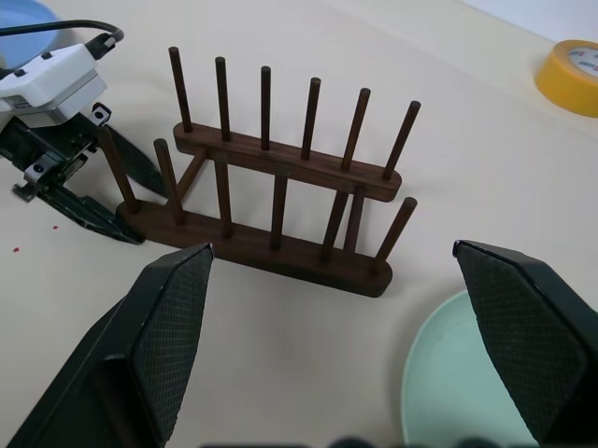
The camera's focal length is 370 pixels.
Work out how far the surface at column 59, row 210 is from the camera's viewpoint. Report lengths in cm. The surface at column 59, row 210 sits about 26 centimetres away.
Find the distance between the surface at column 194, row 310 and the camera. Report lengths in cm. 9 centimetres, roughly.
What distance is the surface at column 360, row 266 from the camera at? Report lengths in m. Approximately 0.26 metres.
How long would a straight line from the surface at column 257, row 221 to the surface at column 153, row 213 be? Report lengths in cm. It's about 8 centimetres.
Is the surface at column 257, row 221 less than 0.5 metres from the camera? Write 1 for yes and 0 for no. 1
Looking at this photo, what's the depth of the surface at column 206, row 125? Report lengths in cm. Close to 33 centimetres.
